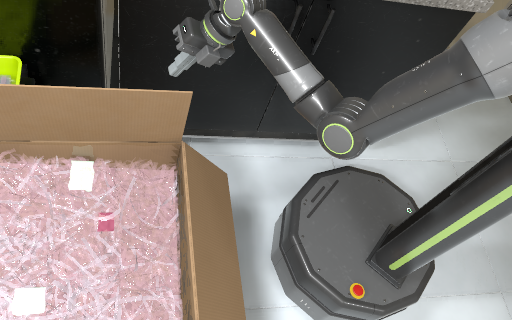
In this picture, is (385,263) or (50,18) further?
(385,263)

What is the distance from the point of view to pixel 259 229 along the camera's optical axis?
1700mm

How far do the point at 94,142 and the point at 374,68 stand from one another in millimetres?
903

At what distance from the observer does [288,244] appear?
1.451 meters

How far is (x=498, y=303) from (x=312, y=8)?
4.497 ft

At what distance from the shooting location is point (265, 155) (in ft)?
6.155

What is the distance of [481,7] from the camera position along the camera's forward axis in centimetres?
126.9

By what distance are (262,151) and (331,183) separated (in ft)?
1.344

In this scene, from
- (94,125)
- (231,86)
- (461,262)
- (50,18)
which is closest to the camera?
(94,125)

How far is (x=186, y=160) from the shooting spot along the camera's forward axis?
1.169 meters

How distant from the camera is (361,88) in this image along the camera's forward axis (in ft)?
5.176

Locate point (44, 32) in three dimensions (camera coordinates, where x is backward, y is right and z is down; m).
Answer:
(-1.268, -0.588, -0.354)

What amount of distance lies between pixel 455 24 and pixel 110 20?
47.73 inches

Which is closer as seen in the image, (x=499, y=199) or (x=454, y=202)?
(x=499, y=199)

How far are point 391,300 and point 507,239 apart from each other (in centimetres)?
87.5

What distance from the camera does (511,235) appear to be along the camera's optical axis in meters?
1.975

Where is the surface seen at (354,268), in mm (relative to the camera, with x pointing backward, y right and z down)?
(-1422, 307, 338)

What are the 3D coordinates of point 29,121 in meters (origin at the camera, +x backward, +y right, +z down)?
(-1.020, -0.506, -0.086)

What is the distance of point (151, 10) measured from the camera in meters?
1.183

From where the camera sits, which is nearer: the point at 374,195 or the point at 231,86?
the point at 231,86

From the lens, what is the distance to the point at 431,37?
4.577 feet

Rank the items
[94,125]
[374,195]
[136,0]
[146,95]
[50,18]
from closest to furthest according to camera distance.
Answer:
1. [146,95]
2. [94,125]
3. [136,0]
4. [50,18]
5. [374,195]

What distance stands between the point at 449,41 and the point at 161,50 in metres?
0.882
